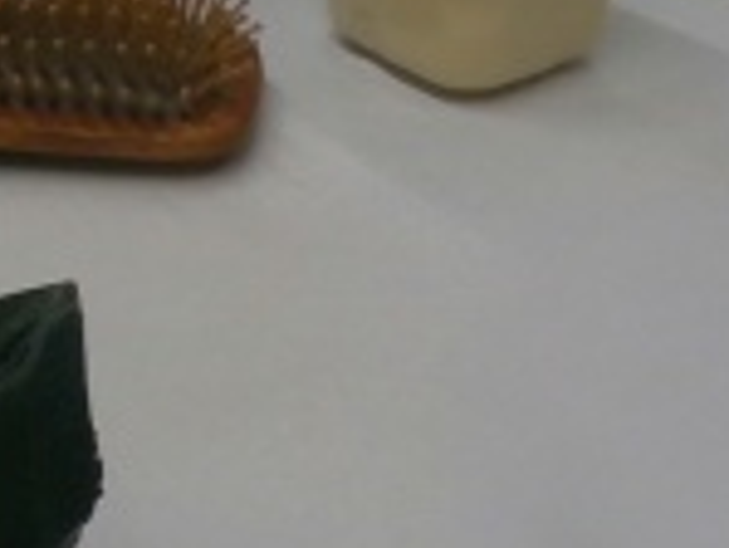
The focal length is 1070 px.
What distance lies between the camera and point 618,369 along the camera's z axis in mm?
255

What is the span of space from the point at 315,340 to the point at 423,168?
9.0cm

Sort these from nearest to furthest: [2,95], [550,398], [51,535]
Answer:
[51,535]
[550,398]
[2,95]

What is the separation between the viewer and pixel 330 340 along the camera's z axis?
258 millimetres

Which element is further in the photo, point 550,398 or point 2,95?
point 2,95

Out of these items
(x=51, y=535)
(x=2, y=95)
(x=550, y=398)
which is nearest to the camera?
(x=51, y=535)

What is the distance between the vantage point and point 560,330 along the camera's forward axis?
267mm

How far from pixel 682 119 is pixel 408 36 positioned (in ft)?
0.328

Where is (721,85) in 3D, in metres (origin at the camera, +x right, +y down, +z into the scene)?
(0.134, -0.071, 0.392)

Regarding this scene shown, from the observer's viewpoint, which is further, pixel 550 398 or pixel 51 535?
pixel 550 398

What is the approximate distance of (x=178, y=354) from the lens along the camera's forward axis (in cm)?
25.0

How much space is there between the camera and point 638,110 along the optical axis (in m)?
0.372

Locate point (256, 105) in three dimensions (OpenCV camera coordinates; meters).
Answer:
(-0.035, -0.056, 0.354)

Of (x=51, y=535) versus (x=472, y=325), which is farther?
(x=472, y=325)

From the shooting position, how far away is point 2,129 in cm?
30.2

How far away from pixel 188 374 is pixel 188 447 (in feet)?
0.078

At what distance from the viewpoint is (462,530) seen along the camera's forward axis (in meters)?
0.212

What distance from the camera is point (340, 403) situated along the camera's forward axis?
240 millimetres

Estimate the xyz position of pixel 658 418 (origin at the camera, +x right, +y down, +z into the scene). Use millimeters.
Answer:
(68, 33, 242)

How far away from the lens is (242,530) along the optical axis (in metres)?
0.209

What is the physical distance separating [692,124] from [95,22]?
0.657ft

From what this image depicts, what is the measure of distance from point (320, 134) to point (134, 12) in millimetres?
67
